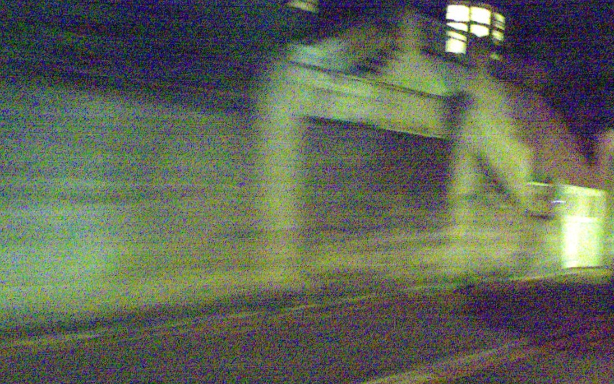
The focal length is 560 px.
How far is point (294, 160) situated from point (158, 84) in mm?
1815

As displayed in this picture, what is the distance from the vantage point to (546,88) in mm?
14070

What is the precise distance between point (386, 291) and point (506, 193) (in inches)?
131

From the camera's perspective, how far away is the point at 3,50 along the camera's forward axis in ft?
16.9

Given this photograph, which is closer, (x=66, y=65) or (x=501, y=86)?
(x=66, y=65)

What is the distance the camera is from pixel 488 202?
9391 millimetres

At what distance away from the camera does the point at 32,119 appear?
532cm

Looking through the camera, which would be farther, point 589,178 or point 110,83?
point 589,178

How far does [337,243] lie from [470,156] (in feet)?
10.4

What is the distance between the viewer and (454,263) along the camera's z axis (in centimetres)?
885

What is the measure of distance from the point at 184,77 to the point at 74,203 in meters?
1.73

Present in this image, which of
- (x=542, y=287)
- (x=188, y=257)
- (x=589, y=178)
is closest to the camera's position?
(x=188, y=257)

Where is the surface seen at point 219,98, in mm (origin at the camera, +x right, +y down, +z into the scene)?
(-1010, -1044, 6636)

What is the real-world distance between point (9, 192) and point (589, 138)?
12123mm

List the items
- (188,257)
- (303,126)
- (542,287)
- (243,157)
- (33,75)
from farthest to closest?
(542,287)
(303,126)
(243,157)
(188,257)
(33,75)

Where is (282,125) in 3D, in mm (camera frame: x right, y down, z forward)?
(-292, -788, 6972)

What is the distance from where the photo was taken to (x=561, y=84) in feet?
47.6

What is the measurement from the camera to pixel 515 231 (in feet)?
32.4

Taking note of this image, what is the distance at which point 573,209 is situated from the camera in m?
11.5

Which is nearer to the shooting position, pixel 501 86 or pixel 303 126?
pixel 303 126

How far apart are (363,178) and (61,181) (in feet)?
12.6

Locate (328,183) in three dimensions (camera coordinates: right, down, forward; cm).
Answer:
(30, -11, 736)

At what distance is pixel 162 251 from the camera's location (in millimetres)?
5995
